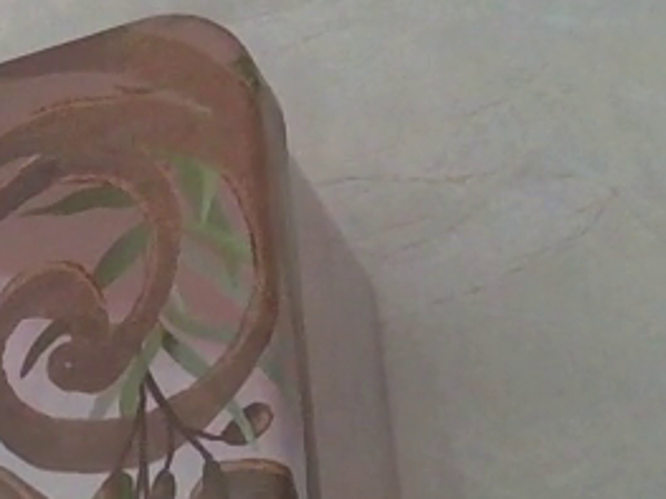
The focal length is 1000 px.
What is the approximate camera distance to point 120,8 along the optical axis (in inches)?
9.84

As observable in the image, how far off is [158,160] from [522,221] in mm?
104

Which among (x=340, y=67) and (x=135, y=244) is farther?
(x=340, y=67)

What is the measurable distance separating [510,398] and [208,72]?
0.099 meters

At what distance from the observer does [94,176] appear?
118mm

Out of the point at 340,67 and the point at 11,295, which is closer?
the point at 11,295

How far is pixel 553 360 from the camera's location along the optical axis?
19.3cm

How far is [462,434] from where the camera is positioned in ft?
0.630

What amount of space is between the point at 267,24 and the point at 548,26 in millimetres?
62

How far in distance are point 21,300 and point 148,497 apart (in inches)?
1.13

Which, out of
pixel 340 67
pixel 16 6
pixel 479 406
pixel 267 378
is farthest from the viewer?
pixel 16 6

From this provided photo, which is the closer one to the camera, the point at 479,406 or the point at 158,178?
the point at 158,178

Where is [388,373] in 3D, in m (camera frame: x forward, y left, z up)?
(0.200, -0.011, -0.025)

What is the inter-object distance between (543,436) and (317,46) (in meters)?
0.100

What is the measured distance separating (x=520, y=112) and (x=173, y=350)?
0.124m

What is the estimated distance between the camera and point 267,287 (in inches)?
4.31

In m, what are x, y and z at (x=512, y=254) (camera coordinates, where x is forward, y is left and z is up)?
(0.203, -0.034, -0.001)

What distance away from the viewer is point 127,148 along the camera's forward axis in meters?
0.119

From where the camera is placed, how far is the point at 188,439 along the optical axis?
0.104 metres

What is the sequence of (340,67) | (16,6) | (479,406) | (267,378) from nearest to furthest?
(267,378)
(479,406)
(340,67)
(16,6)

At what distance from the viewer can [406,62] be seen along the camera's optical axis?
0.224 m

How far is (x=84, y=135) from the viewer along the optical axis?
0.120 metres

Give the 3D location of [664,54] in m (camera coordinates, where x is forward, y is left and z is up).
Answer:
(0.210, -0.063, 0.037)
